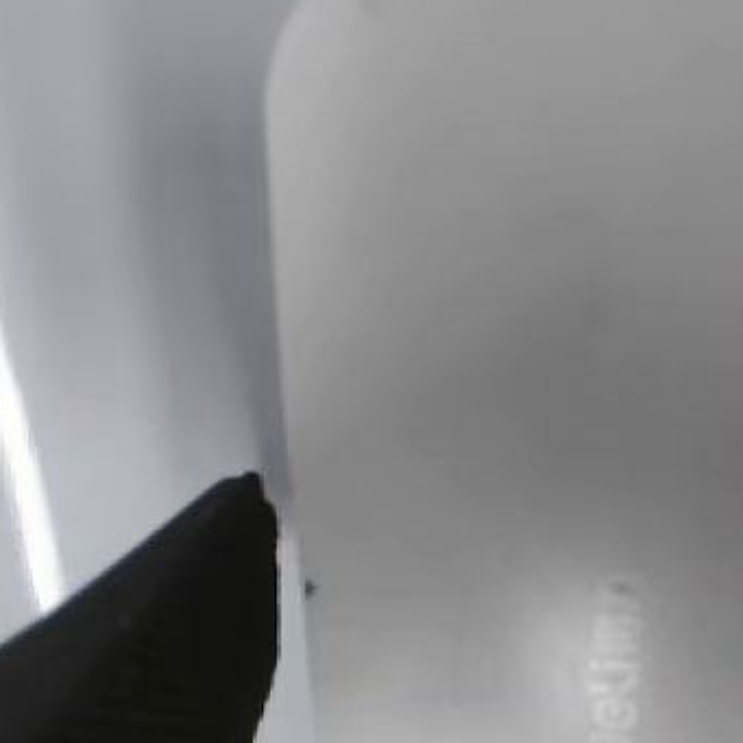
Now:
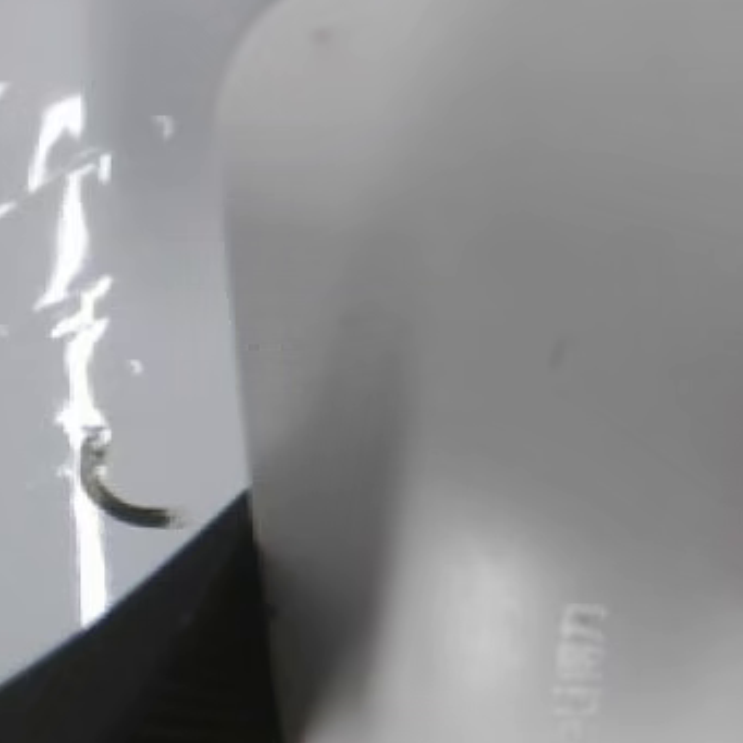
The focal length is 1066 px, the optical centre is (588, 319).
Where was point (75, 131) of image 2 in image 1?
out of view
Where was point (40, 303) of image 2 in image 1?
out of view
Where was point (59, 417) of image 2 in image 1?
out of view
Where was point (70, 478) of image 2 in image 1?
out of view
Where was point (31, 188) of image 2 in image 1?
out of view
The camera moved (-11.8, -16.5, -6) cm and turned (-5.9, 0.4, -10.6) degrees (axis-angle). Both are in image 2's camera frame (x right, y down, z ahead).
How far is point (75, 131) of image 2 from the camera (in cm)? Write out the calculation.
In image 1: out of view, so can't triangulate
Depth ≈ 12.3 cm
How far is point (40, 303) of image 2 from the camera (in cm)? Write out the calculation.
In image 1: out of view, so can't triangulate
Depth ≈ 13.4 cm
